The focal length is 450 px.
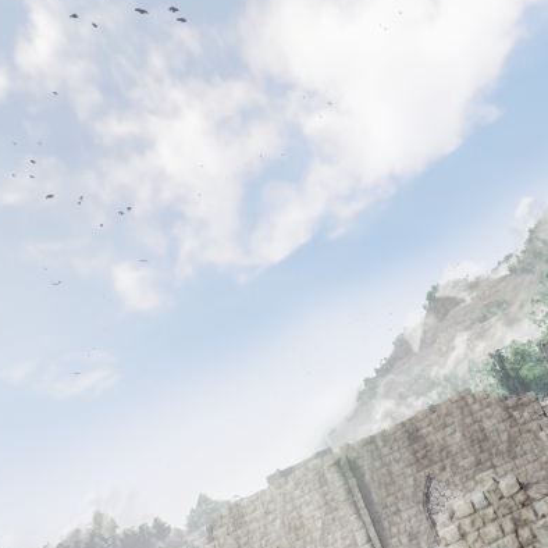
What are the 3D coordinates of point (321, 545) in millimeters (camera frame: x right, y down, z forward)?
(2520, 13224, 21649)

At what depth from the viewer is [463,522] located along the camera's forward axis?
11.7m

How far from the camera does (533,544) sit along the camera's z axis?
1099 cm

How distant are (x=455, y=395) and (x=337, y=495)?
25.0 ft

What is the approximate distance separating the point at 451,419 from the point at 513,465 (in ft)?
11.1

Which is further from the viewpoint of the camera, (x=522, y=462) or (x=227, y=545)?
(x=227, y=545)

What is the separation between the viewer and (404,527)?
20514 millimetres

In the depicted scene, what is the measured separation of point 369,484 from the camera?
853 inches

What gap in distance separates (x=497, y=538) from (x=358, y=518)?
1077 cm

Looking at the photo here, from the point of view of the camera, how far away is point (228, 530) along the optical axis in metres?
23.5

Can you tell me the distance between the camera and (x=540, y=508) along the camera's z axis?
36.6 ft

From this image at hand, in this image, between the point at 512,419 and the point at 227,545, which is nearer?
the point at 512,419

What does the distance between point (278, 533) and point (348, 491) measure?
166 inches

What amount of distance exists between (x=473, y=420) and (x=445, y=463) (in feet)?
8.08

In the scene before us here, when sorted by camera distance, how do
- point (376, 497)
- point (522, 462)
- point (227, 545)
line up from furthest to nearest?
point (227, 545) > point (376, 497) > point (522, 462)

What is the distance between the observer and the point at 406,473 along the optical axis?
69.4 ft

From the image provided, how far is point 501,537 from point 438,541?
10120 millimetres

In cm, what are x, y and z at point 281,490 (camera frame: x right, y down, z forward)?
(61, 1108, 2308)

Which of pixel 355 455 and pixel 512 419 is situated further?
pixel 355 455

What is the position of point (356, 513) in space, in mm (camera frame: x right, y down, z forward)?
(4123, 11486, 21040)

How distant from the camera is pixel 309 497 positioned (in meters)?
22.5

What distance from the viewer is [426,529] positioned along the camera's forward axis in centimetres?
2012

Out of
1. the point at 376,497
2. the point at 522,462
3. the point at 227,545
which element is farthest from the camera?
the point at 227,545
